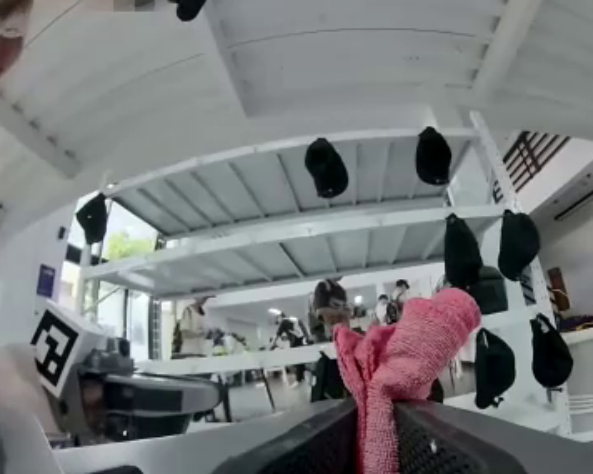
In this photo, of the spot at (x=328, y=303) and the spot at (x=557, y=246), the more distant one is the spot at (x=557, y=246).
The spot at (x=532, y=75) and the spot at (x=395, y=87) are 1.26 m apart.
The spot at (x=395, y=87) sits 1.86 m from the camera.
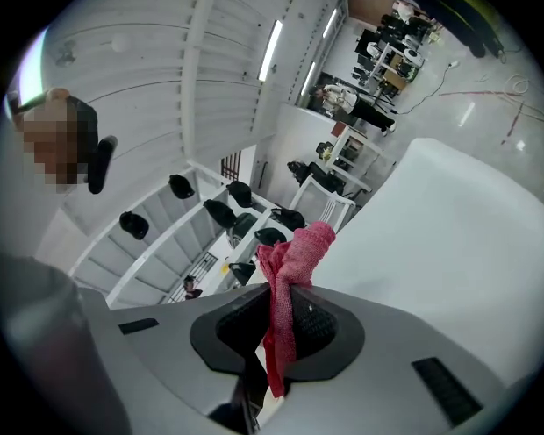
In this photo, of the spot at (x=282, y=156) and the spot at (x=284, y=277), the more distant one is the spot at (x=282, y=156).
The spot at (x=289, y=284) and the spot at (x=245, y=104) are 3.58 m apart.
The spot at (x=372, y=172) sits 1.85 m from the camera.
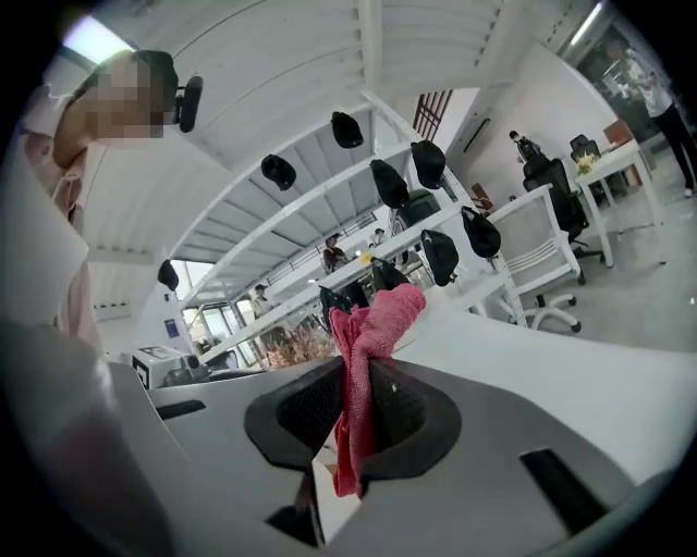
In this photo, of the spot at (x=405, y=240) and the spot at (x=370, y=407), the more distant one is the spot at (x=405, y=240).
The spot at (x=405, y=240) and the spot at (x=370, y=407) are 0.70 m apart.
The spot at (x=398, y=153) sits 0.73 m from the camera.
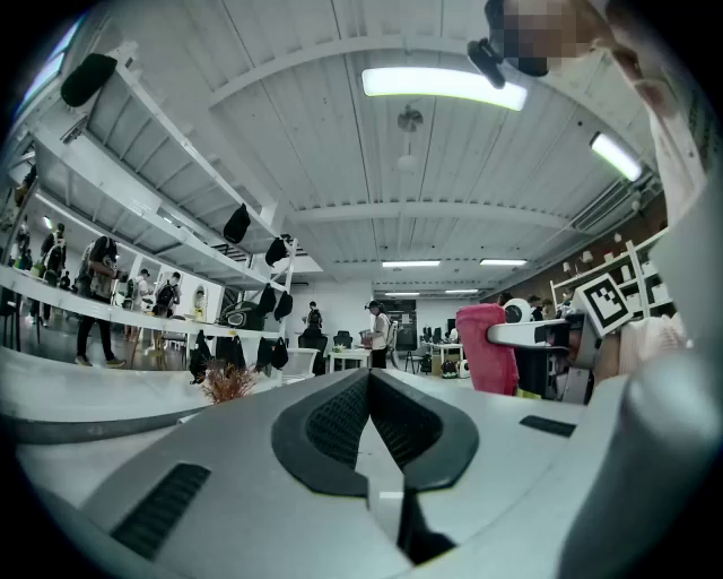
In this photo, of the spot at (x=305, y=149) and the spot at (x=416, y=338), the more distant one is the spot at (x=416, y=338).
The spot at (x=416, y=338) and the spot at (x=305, y=149) are 5.35 m apart.
The spot at (x=227, y=213) sits 1.05 m from the camera.
